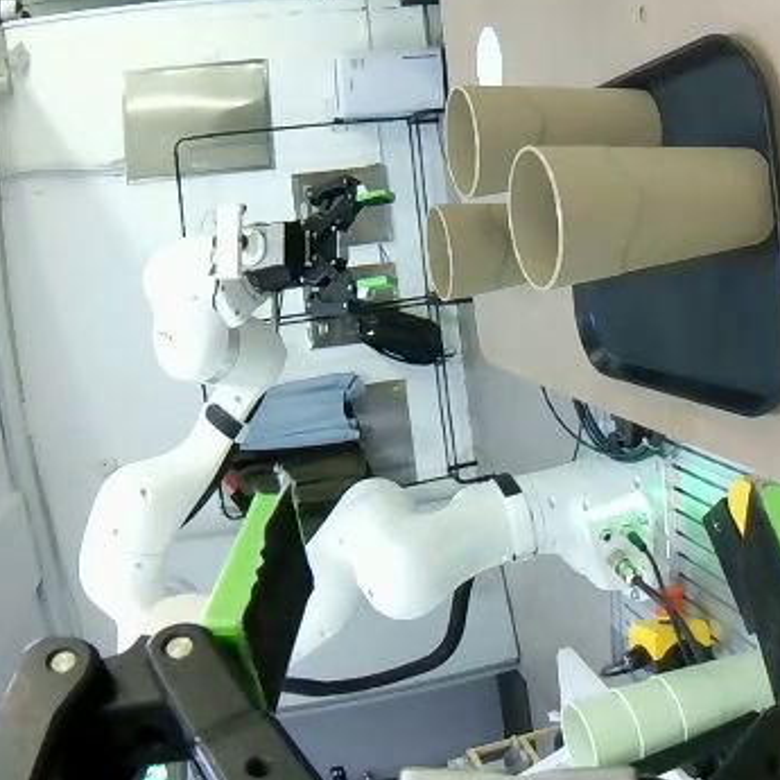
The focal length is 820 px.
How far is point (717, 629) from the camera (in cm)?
92.0
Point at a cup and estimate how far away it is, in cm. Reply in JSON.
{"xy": [489, 123], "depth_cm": 57.1}
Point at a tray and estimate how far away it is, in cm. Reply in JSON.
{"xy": [699, 331], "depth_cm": 62.3}
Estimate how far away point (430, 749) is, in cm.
473.8
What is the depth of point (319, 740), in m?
4.524
